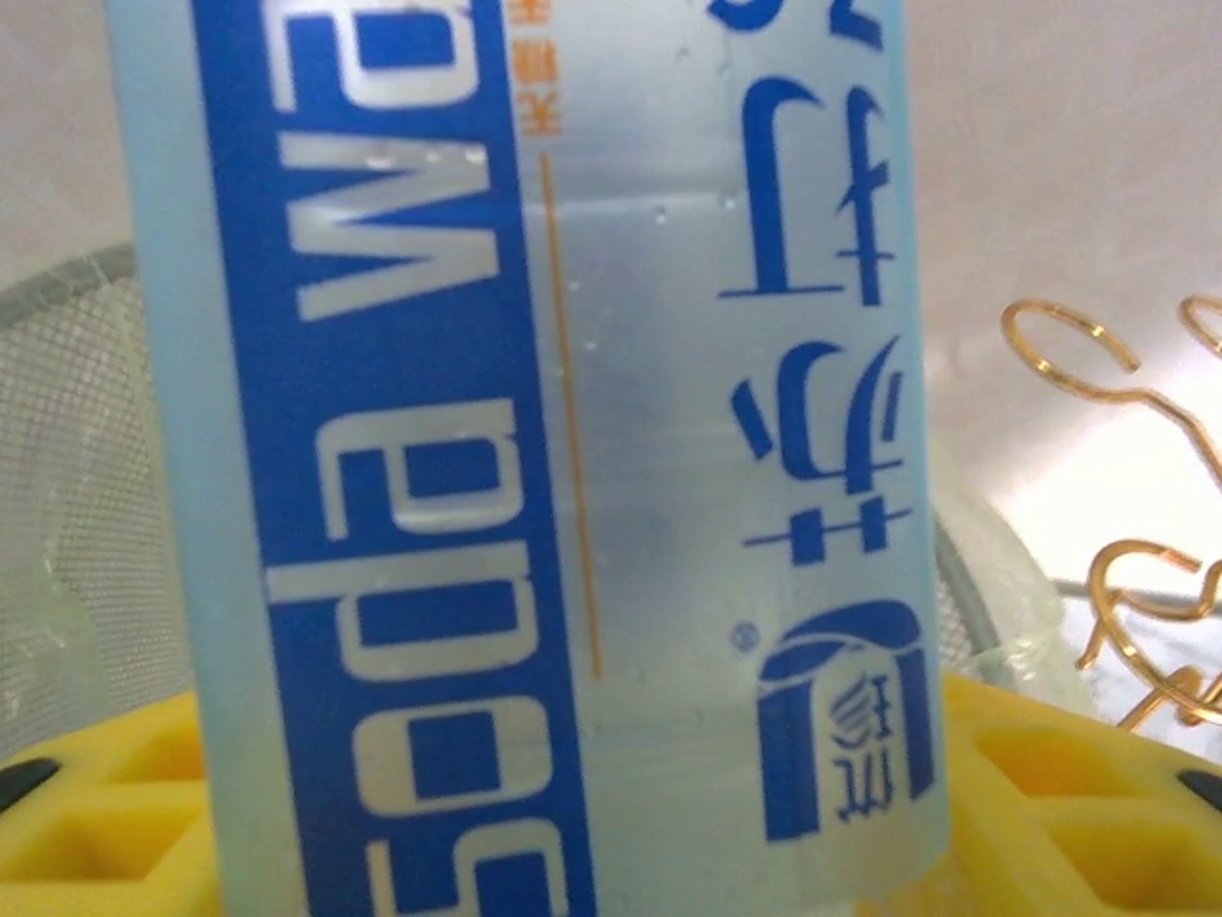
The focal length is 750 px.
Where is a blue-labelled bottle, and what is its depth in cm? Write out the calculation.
Position in the image: (531, 287)
Endpoints: (171, 474), (922, 430)
Apparent size = sqrt((922 - 171)**2 + (474 - 430)**2) = 752 px
True size ~ 5.7 cm
Depth = focal length * true size / apparent size = 750 * 5.7 / 752 = 5.7 cm
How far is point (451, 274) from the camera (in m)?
0.053
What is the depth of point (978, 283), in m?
0.379
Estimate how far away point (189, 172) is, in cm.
4.9
